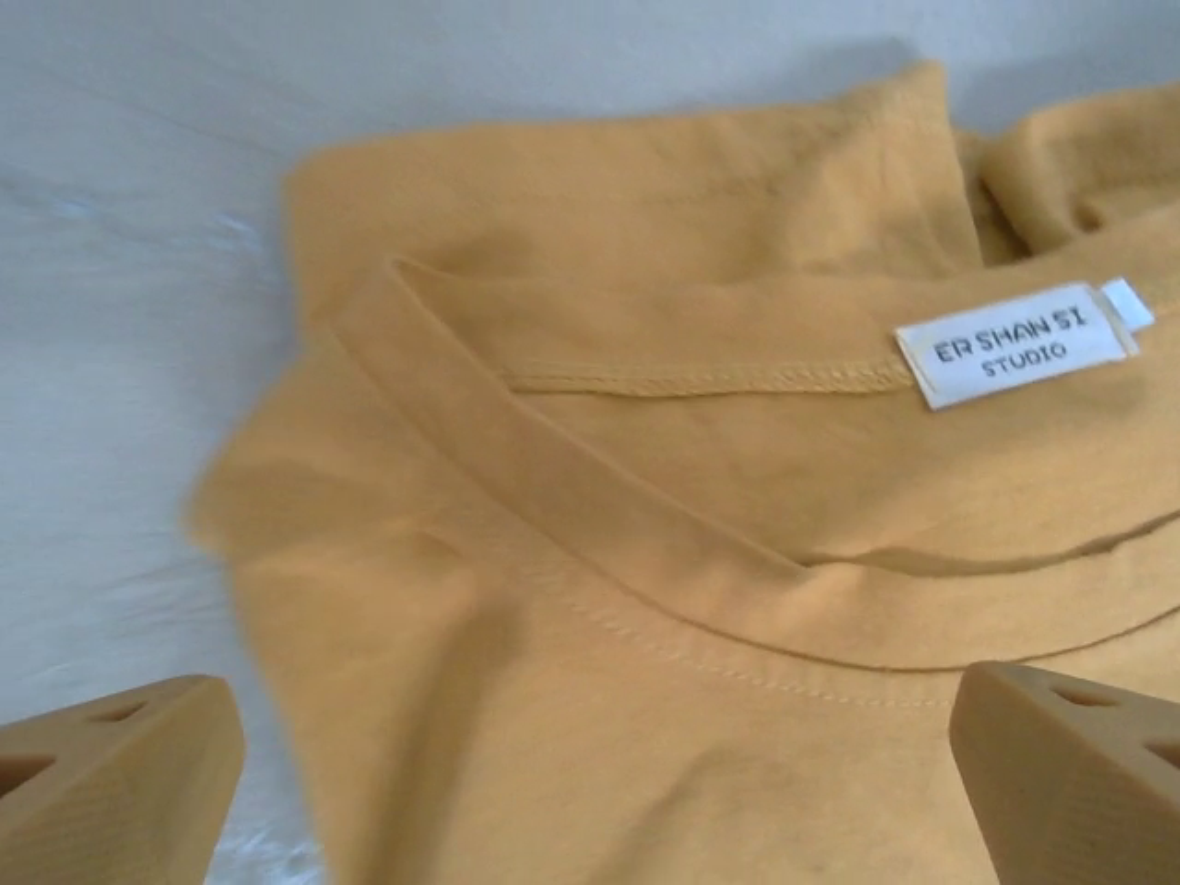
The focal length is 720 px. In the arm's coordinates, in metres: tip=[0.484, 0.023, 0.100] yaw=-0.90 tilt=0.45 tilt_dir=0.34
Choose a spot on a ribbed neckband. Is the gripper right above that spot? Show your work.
Ribbed neckband: pixel (646, 535)
Going straight down, the gripper lands at: (566, 644)
Gap right in the picture ≈ 0.013 m
Gap up in the picture ≈ 0.018 m
Picture right, in the arm's axes = (cos(yaw), sin(yaw)) = (cos(-0.90), sin(-0.90)) = (0.622, -0.783)
Picture up, in the arm's axes = (-sin(yaw), cos(yaw)) = (0.783, 0.622)
Move = gap right · picture right + gap up · picture up = 0.013 · (0.622, -0.783) + 0.018 · (0.783, 0.622) = (0.022, 0.001) m
Target = tip + move = (0.484, 0.023) + (0.022, 0.001) = (0.506, 0.024) m
Length of the move = √(0.022² + 0.001²) = 0.022 m
Lined up (within 0.02 m)? 0.022 ≥ 0.02, so no
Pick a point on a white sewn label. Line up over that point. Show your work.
White sewn label: pixel (1014, 342)
Going straight down, the gripper lands at: (566, 644)
Gap right in the picture ≈ 0.083 m
Gap up in the picture ≈ 0.052 m
Picture right, in the arm's axes = (cos(yaw), sin(yaw)) = (cos(-0.90), sin(-0.90)) = (0.622, -0.783)
Picture up, in the arm's axes = (-sin(yaw), cos(yaw)) = (0.783, 0.622)
Move = gap right · picture right + gap up · picture up = 0.083 · (0.622, -0.783) + 0.052 · (0.783, 0.622) = (0.092, -0.033) m
Target = tip + move = (0.484, 0.023) + (0.092, -0.033) = (0.576, -0.010) m
Length of the move = √(0.092² + (-0.033)²) = 0.098 m
Lined up to begin with (within 0.02 m)? 0.098 ≥ 0.02, so no
